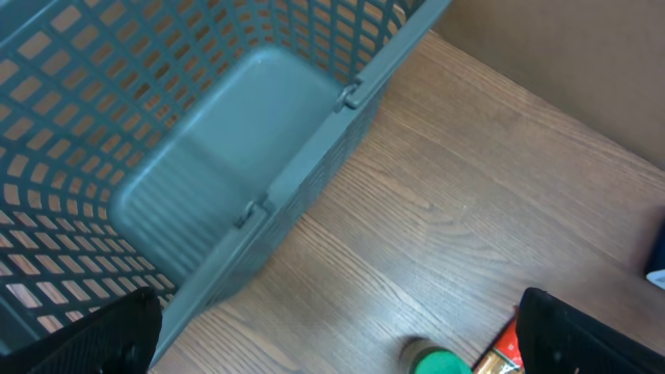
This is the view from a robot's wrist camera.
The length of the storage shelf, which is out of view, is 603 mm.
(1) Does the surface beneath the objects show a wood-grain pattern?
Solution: Yes, it does.
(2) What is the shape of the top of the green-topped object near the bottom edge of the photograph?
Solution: Round
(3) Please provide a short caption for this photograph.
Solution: Plastic basket and small items on a wooden surface
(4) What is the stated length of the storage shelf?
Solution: 603 mm
(5) Tell me if the grey basket located at x=208, y=156 is nearer to the camera than 10 in. Return a boolean.
Solution: False
